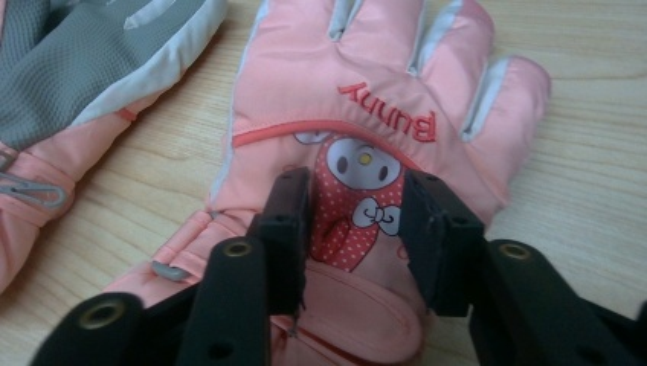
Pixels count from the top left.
Could you estimate how much farther point (48, 147) is from the camera than point (624, 308)? Round it. Tell me briefly.
Approximately 3 cm.
Between point (582, 90) and point (48, 147), what's the distance? Round it. Answer in a sentence.
I'd say 22 cm.
Is the distance from the camera to point (635, 234) smaller than the distance from the camera to point (582, 90)? Yes or no?
Yes.
From this vantage point, how far off is point (537, 247)? Round it. Tell me briefly.
Depth: 11 cm.
